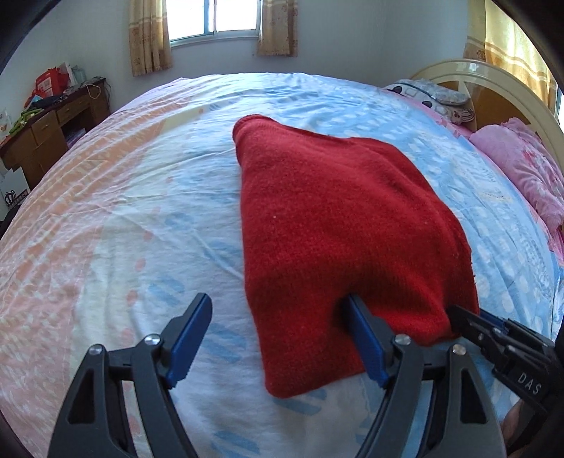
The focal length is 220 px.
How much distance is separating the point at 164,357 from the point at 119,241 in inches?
5.98

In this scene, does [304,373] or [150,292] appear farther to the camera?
[150,292]

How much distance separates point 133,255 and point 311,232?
148mm

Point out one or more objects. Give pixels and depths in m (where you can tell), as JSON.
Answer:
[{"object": "brown wooden desk", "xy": [46, 130]}, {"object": "folded small sweater", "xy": [338, 226], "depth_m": 0.105}]

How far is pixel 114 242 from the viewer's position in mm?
163

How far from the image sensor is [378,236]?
0.10 m

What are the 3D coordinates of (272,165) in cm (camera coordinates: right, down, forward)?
(-0.1, -4.9, 13.5)

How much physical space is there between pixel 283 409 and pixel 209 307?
72mm

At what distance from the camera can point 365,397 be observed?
0.314 ft

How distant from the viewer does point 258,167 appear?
0.461 ft

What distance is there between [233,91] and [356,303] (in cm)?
67.6

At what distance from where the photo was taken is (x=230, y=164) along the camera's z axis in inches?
9.66

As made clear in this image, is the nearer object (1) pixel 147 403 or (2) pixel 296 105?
(1) pixel 147 403

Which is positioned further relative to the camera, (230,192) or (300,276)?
(230,192)

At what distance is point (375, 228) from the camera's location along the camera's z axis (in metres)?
0.11

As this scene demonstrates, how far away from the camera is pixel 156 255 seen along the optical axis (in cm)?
15.7

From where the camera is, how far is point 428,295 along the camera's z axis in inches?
4.01

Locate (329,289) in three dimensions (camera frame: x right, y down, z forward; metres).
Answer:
(0.025, 0.023, 0.097)
